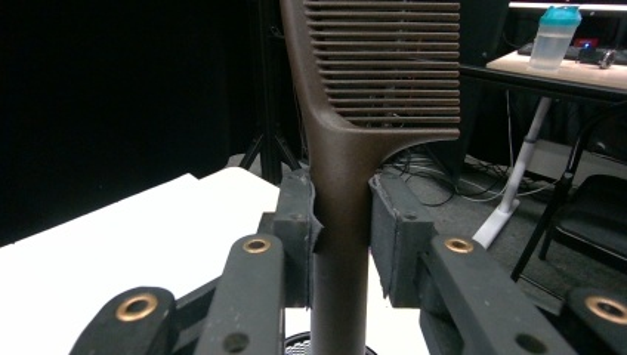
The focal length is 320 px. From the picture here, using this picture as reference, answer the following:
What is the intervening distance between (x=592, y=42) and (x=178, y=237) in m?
1.504

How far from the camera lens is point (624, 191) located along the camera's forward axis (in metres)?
0.910

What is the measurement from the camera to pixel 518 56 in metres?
1.032

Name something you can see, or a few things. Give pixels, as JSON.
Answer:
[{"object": "brown comb", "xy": [348, 222]}]

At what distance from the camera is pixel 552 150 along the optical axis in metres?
1.310

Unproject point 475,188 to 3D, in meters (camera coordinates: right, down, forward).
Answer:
(0.871, 0.063, 1.718)

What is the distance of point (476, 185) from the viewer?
174.6cm

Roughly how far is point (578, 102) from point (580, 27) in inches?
28.60

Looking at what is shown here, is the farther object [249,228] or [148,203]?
[148,203]

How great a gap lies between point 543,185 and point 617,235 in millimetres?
963

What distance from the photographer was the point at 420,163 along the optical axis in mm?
1950

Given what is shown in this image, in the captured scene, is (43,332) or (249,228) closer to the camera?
(43,332)

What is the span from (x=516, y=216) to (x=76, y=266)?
1.674 m

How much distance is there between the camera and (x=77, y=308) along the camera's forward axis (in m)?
0.331

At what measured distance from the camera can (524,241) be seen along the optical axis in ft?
4.437

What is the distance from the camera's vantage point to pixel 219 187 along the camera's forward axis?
22.08 inches

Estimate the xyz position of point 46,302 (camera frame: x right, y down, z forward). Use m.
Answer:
(-0.281, 0.133, 0.337)

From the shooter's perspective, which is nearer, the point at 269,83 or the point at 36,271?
the point at 36,271
